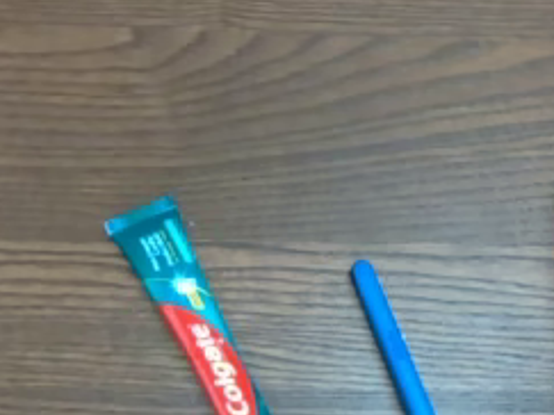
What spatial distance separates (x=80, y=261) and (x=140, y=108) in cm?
8.6

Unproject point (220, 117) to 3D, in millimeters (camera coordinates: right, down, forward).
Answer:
(-28, -45, 391)

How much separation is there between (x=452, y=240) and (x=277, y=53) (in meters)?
0.14

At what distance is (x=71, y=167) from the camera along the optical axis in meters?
0.38

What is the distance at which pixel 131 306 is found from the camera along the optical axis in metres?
0.35

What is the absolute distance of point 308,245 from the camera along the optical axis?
14.30 inches

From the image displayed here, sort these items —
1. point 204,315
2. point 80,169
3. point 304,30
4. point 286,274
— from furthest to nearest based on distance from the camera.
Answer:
point 304,30 > point 80,169 > point 286,274 > point 204,315

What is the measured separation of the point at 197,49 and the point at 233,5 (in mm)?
33

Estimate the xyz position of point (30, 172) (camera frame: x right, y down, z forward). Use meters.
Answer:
(-0.121, -0.016, 0.383)

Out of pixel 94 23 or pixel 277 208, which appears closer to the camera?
pixel 277 208

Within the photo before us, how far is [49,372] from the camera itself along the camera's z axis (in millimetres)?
344

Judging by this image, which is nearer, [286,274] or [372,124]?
[286,274]

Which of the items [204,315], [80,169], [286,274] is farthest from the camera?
[80,169]

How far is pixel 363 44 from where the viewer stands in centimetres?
40.6

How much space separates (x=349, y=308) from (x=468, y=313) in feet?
0.19

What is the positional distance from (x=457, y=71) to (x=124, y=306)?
21.1 centimetres

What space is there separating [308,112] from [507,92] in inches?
4.17

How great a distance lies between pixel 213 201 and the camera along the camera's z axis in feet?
1.23

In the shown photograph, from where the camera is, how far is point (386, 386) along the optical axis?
336 millimetres

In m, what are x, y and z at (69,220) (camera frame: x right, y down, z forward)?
(-0.100, 0.007, 0.372)

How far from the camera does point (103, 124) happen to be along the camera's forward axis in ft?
1.29

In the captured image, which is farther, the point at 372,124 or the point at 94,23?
the point at 94,23

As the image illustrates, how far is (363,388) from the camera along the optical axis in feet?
1.10
